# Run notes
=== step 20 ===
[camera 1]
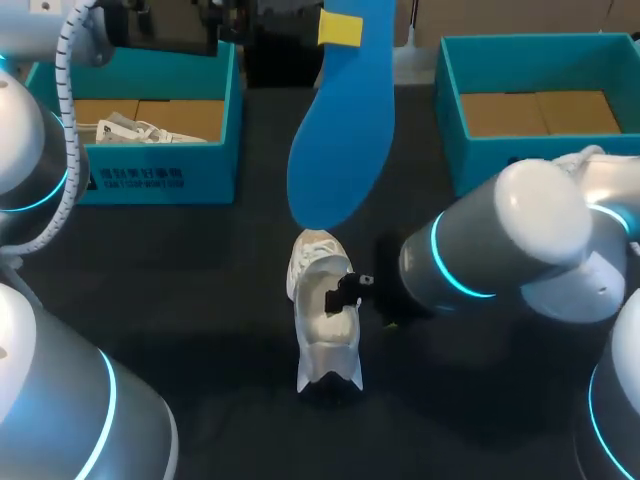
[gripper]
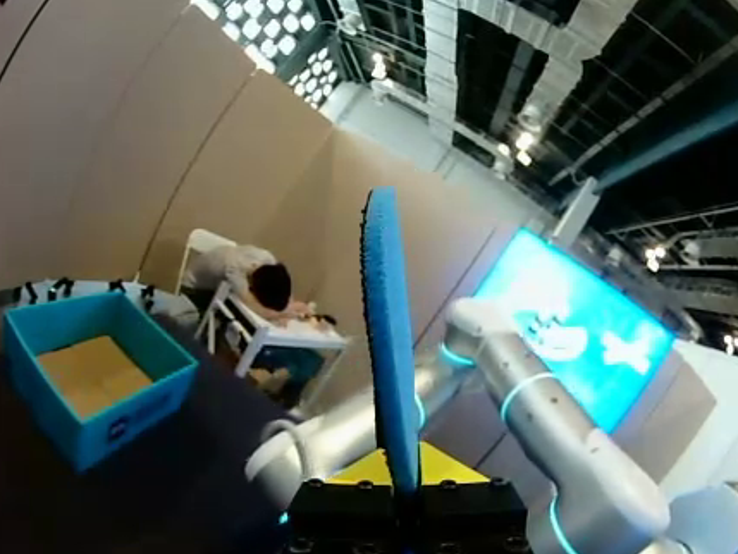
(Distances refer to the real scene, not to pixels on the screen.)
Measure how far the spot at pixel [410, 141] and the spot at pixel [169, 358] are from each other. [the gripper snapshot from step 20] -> 8.19 m
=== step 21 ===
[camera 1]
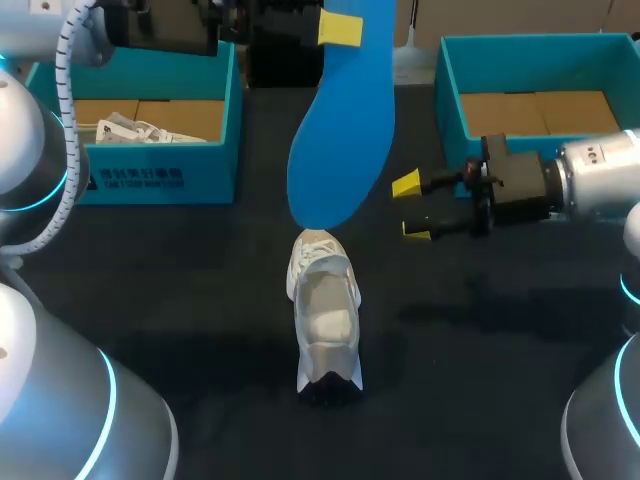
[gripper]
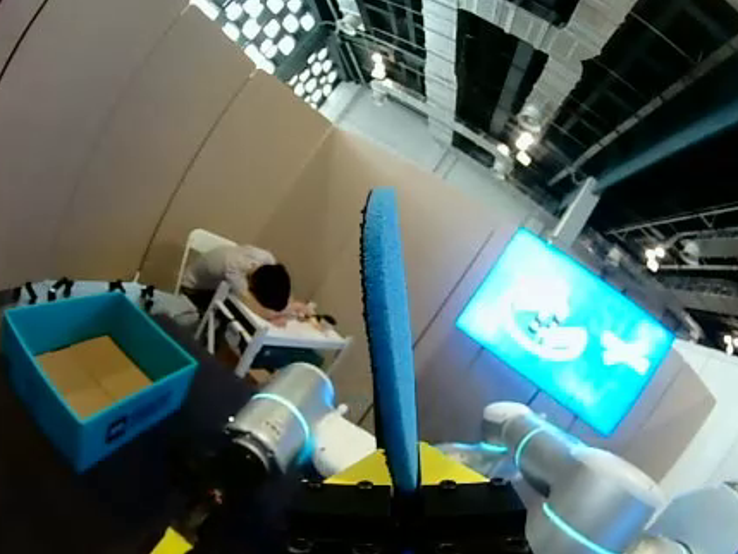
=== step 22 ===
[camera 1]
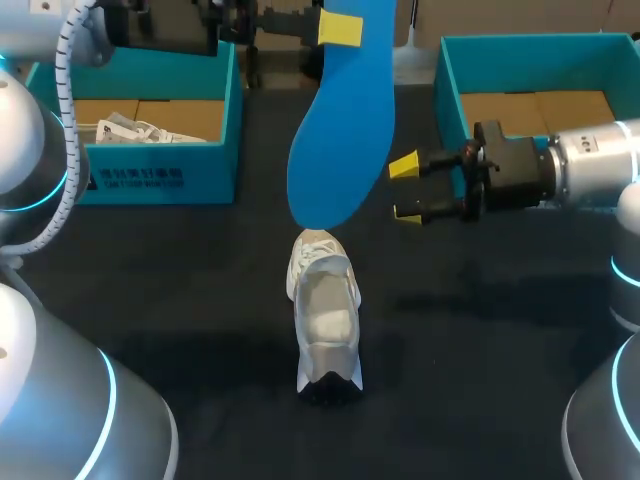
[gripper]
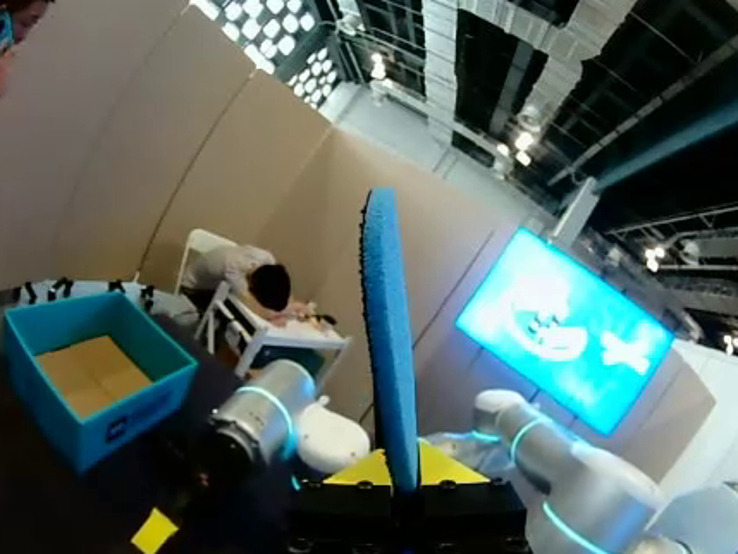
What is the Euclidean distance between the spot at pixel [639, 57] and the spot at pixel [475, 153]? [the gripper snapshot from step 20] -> 4.97 m
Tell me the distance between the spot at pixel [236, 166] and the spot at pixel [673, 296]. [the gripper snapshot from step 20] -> 8.52 m
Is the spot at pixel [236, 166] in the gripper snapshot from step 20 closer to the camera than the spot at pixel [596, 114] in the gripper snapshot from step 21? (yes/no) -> yes
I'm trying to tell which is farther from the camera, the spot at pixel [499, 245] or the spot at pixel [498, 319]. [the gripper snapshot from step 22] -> the spot at pixel [499, 245]
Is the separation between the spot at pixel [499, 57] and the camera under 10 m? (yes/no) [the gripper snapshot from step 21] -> yes
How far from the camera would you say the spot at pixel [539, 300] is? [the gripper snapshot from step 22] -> 1.71 m
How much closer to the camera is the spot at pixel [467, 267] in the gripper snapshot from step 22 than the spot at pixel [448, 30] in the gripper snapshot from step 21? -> 1.99 m
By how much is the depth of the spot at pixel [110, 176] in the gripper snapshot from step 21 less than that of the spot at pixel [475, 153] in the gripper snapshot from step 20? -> 6.14 m
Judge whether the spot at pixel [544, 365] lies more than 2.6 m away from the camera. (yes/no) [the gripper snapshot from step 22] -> no
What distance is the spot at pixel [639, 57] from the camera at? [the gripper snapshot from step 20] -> 2.89 m
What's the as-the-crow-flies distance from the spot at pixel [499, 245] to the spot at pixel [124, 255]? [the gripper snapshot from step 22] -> 2.49 m
